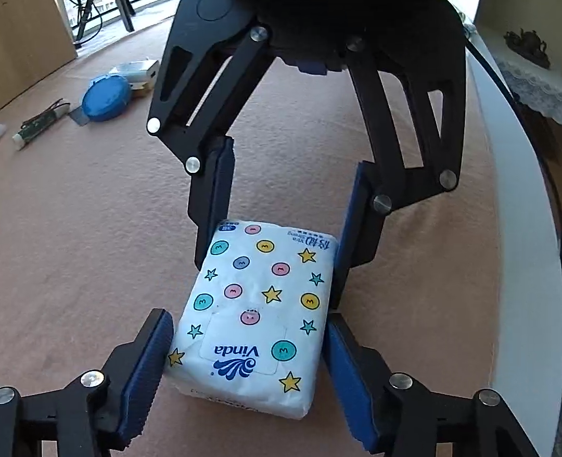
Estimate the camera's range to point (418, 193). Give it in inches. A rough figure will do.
The z-distance from the camera to point (418, 193) is 4 in.

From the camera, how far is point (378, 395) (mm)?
The estimated depth of point (378, 395) from the camera is 71 mm.

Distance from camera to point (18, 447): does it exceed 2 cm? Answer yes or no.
Yes.

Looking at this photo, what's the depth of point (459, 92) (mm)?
The distance between the lens and point (459, 92) is 91 mm.

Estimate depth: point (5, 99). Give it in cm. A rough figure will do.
From where the picture was taken, point (5, 99) is about 31 cm away.

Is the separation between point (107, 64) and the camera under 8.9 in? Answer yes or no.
No.

